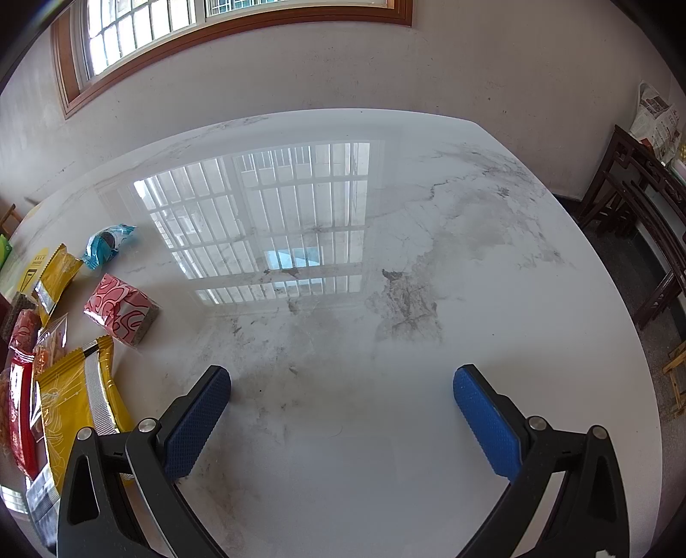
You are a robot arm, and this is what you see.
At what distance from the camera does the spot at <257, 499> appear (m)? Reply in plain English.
Seen from the camera, the spot at <257, 499> lies at a depth of 0.081 m.
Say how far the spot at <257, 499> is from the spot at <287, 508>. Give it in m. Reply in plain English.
The spot at <257, 499> and the spot at <287, 508> are 0.013 m apart.
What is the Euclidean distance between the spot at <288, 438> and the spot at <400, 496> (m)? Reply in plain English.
The actual distance between the spot at <288, 438> and the spot at <400, 496> is close to 0.054 m.
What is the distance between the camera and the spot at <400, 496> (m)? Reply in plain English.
The estimated depth of the spot at <400, 496> from the camera is 0.083 m.
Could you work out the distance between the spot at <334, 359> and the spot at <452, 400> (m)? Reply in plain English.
As the crow flies, the spot at <334, 359> to the spot at <452, 400> is 0.059 m.
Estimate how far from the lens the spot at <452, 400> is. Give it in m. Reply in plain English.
Looking through the camera, the spot at <452, 400> is about 0.107 m away.
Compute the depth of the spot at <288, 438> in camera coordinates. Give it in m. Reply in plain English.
From the viewpoint of this photo, the spot at <288, 438> is 0.098 m away.
